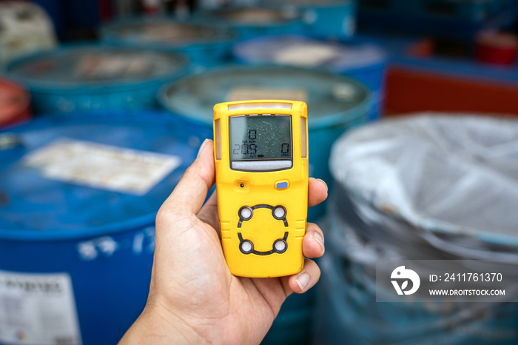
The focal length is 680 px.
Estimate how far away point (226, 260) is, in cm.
127.0
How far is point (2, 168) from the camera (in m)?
1.625
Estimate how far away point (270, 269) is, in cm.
126.6
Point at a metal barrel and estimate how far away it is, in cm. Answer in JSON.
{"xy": [95, 78], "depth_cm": 203.9}
